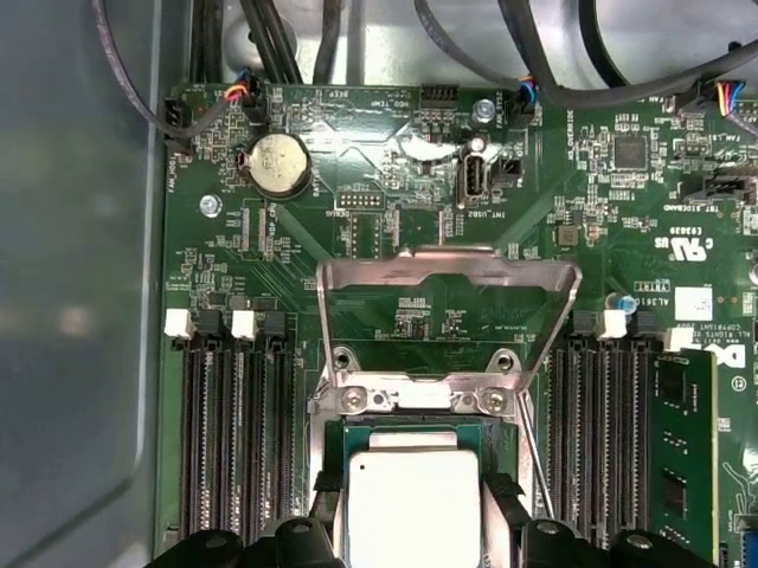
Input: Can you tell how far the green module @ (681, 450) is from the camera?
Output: 14.0 cm from the camera.
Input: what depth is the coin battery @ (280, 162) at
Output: Around 15.7 cm.
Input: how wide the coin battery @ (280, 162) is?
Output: 2.2 cm wide.
